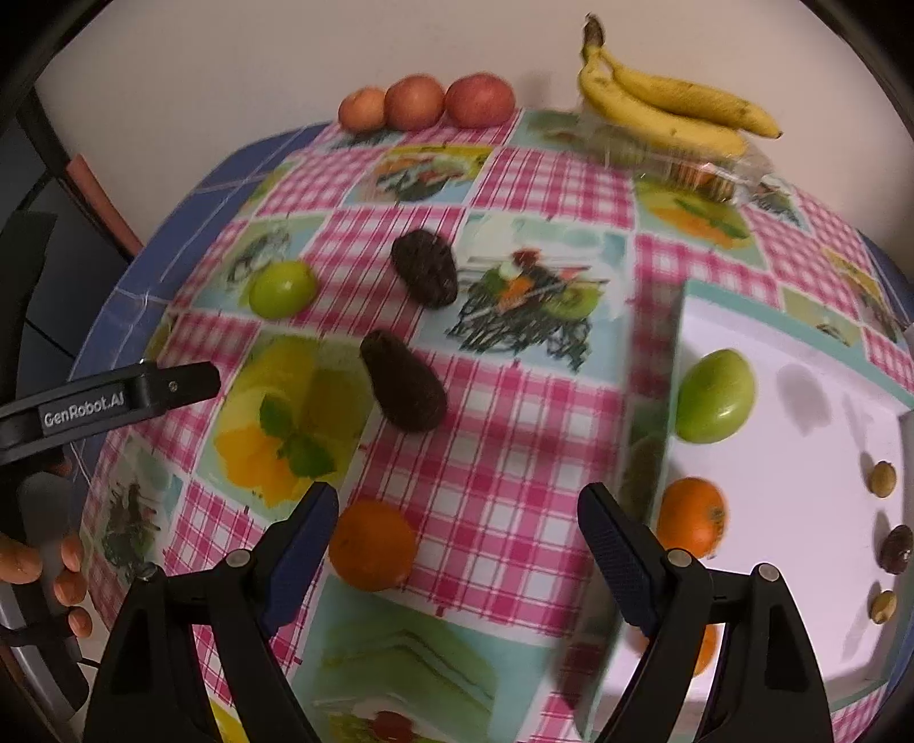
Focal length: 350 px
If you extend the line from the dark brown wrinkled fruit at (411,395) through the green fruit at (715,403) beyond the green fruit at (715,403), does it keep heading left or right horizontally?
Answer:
right
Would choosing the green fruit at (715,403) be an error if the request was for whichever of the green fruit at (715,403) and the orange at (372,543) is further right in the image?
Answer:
no
